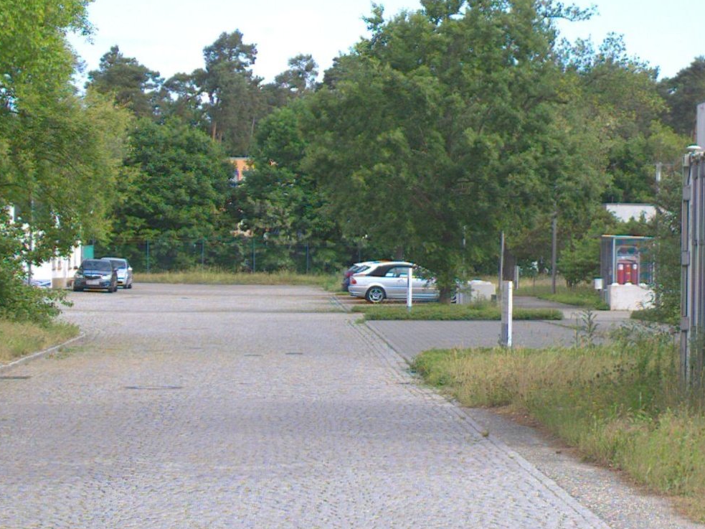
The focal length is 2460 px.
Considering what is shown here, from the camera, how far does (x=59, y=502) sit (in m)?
15.8

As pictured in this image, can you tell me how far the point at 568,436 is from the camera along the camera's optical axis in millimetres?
21769

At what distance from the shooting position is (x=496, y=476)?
17724mm

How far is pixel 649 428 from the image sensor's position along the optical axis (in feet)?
61.1

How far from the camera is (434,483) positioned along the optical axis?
17.1 m

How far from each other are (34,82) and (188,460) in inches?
816

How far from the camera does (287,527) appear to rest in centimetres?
1425

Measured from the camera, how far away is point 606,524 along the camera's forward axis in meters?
14.5

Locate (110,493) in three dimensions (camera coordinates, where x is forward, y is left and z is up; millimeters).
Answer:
(16354, 1617, -1514)

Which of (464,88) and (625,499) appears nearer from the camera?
(625,499)

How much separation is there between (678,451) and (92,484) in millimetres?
4145

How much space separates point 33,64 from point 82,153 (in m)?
8.68

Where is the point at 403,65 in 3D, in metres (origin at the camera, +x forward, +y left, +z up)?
(72.51, -1.51, 5.81)

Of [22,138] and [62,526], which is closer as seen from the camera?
[62,526]

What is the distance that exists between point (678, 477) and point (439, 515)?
2679 millimetres

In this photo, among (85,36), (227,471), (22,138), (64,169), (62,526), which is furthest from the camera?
(64,169)

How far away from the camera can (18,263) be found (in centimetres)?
4563

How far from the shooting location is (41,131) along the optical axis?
4513 centimetres

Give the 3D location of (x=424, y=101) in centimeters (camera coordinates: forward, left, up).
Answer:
(7297, -216, 480)

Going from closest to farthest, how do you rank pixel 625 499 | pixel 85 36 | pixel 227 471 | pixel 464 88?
1. pixel 625 499
2. pixel 227 471
3. pixel 85 36
4. pixel 464 88

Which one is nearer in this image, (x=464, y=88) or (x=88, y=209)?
(x=88, y=209)

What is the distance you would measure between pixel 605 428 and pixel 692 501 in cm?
455

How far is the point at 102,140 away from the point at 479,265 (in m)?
29.5
